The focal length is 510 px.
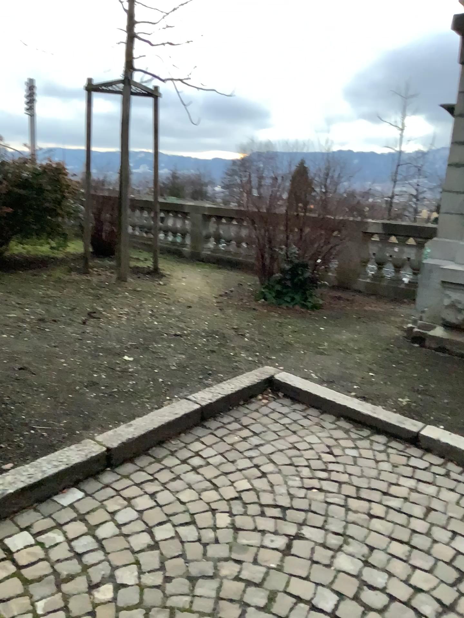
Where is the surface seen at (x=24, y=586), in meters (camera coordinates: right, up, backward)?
(-0.75, -1.03, -1.84)

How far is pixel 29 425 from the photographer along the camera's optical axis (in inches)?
109

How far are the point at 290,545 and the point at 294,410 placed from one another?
130cm

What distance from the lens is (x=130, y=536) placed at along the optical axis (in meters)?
2.13

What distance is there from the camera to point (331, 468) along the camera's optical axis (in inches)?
107

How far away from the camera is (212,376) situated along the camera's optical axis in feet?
11.8

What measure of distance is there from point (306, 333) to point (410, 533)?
2532mm

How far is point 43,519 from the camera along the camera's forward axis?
2.19 metres

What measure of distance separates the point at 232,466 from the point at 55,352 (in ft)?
5.57

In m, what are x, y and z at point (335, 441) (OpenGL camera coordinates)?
(0.62, -0.82, -3.01)

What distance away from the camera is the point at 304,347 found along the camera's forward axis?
4.33 m

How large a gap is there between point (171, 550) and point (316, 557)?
591 millimetres

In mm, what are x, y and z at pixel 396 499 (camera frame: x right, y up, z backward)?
(806, -964, -2490)

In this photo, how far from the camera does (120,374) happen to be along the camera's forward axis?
3.48 m

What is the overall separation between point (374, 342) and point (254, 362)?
4.11ft

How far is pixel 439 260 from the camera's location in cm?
470

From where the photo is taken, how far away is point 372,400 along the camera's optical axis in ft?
11.2

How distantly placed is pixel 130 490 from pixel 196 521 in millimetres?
383
